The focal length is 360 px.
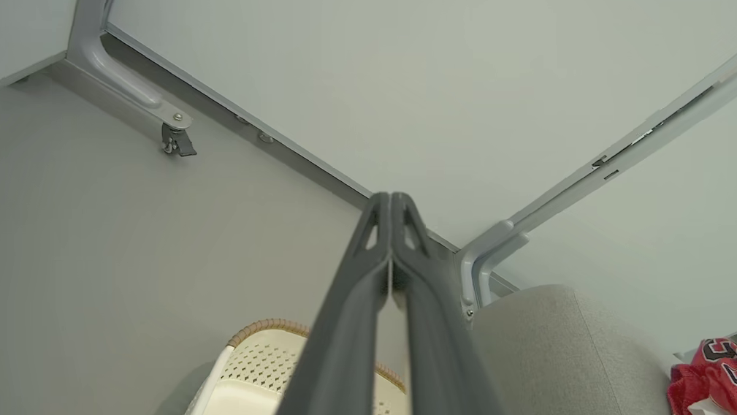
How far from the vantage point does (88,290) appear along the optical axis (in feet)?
1.562

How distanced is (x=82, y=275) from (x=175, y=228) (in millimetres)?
144

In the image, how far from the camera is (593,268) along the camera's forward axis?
3.246 feet

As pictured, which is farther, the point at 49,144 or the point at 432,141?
the point at 432,141

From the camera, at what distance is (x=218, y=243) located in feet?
2.065

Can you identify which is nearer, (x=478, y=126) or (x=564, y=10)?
(x=564, y=10)

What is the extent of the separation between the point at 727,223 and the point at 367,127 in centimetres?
93.7

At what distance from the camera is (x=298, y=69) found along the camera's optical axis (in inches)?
26.69

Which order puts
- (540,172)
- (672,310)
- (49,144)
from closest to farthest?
(49,144), (540,172), (672,310)

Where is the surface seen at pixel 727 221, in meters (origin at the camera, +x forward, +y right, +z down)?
(0.838, 0.900, 0.036)

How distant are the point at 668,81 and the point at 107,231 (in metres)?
1.003

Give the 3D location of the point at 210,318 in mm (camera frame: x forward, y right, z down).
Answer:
(553, -236, 167)

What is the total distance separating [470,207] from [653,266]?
0.573 metres

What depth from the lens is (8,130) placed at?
0.513 m

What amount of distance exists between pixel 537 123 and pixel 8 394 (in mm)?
889

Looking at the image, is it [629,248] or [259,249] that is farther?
[629,248]

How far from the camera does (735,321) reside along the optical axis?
1109mm

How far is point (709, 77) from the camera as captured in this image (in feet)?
2.047

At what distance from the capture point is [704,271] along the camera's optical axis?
963 millimetres

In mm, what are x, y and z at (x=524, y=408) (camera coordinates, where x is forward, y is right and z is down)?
(553, 241, 310)

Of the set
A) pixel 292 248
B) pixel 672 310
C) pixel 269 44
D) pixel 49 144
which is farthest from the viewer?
pixel 672 310

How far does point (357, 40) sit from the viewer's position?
634mm

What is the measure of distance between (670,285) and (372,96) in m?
1.035
